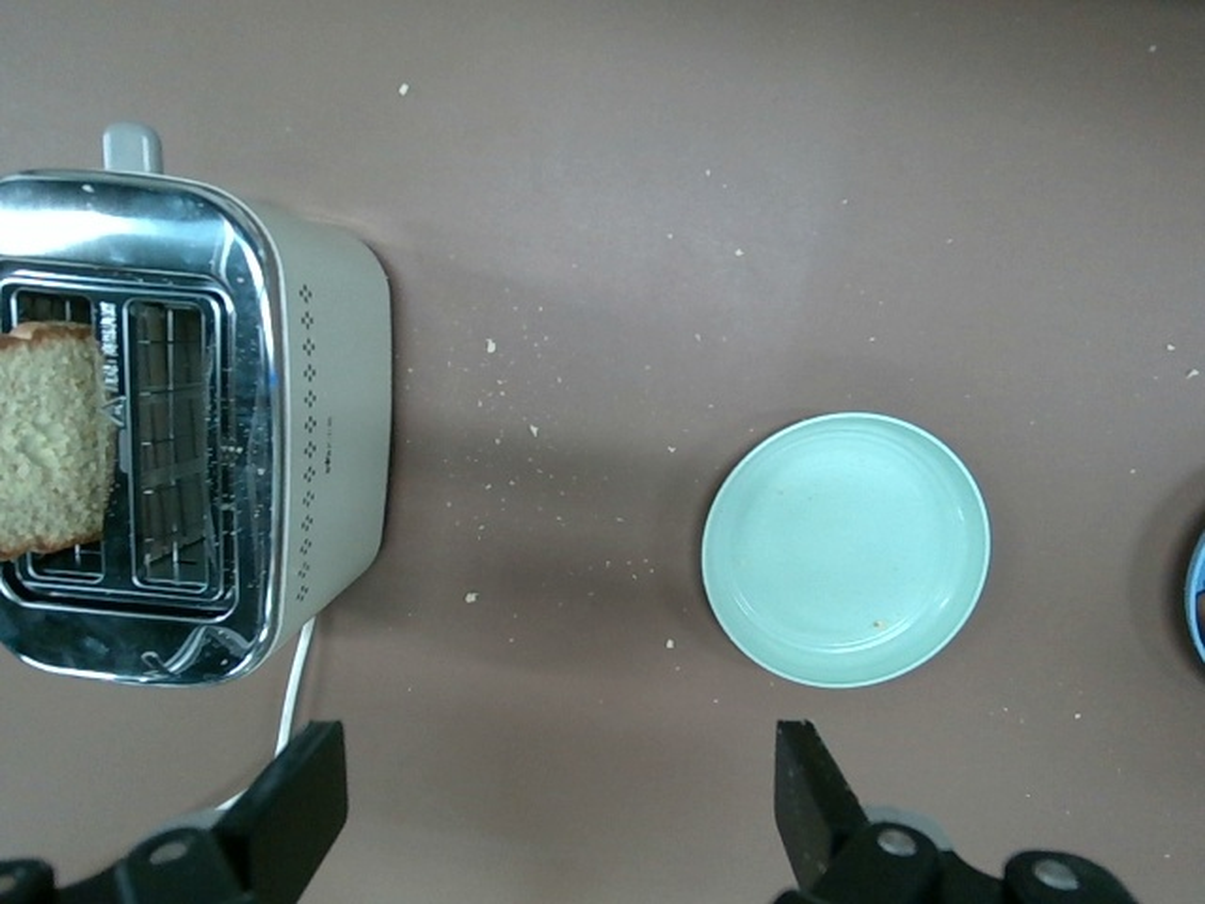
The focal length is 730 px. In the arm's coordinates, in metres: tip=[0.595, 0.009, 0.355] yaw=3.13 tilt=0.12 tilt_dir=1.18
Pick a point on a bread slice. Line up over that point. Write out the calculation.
Bread slice: pixel (57, 432)
Going straight down, the gripper lands at: (616, 446)
Error right in the picture ~ -0.254 m
Error up in the picture ~ 0.046 m
Picture right, in the arm's axes = (cos(yaw), sin(yaw)) = (cos(3.13), sin(3.13)) = (-1.000, 0.012)
Picture up, in the arm's axes = (-sin(yaw), cos(yaw)) = (-0.012, -1.000)
Move = error right * picture right + error up * picture up = -0.254 * (-1.000, 0.012) + 0.046 * (-0.012, -1.000) = (0.253, -0.049) m
Goal = tip + move = (0.595, 0.009) + (0.253, -0.049) = (0.848, -0.040) m
Length of the move = sqrt(0.253**2 + (-0.049)**2) = 0.258 m
Lined up already (within 0.02 m)? 0.258 >= 0.02, so no
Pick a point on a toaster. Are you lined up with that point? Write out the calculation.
Toaster: pixel (236, 315)
Going straight down, the gripper lands at: (616, 446)
Error right in the picture ~ -0.165 m
Error up in the picture ~ 0.097 m
Picture right, in the arm's axes = (cos(yaw), sin(yaw)) = (cos(3.13), sin(3.13)) = (-1.000, 0.012)
Picture up, in the arm's axes = (-sin(yaw), cos(yaw)) = (-0.012, -1.000)
Move = error right * picture right + error up * picture up = -0.165 * (-1.000, 0.012) + 0.097 * (-0.012, -1.000) = (0.164, -0.099) m
Goal = tip + move = (0.595, 0.009) + (0.164, -0.099) = (0.759, -0.090) m
Length of the move = sqrt(0.164**2 + (-0.099)**2) = 0.192 m
Lined up (within 0.02 m)? 0.192 >= 0.02, so no
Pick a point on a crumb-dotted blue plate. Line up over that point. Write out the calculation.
Crumb-dotted blue plate: pixel (848, 535)
Going straight down, the gripper lands at: (616, 446)
Error right in the picture ~ 0.165 m
Error up in the picture ~ -0.067 m
Picture right, in the arm's axes = (cos(yaw), sin(yaw)) = (cos(3.13), sin(3.13)) = (-1.000, 0.012)
Picture up, in the arm's axes = (-sin(yaw), cos(yaw)) = (-0.012, -1.000)
Move = error right * picture right + error up * picture up = 0.165 * (-1.000, 0.012) + (-0.067) * (-0.012, -1.000) = (-0.164, 0.069) m
Goal = tip + move = (0.595, 0.009) + (-0.164, 0.069) = (0.431, 0.078) m
Length of the move = sqrt((-0.164)**2 + 0.069**2) = 0.178 m
Lined up already (within 0.02 m)? 0.178 >= 0.02, so no
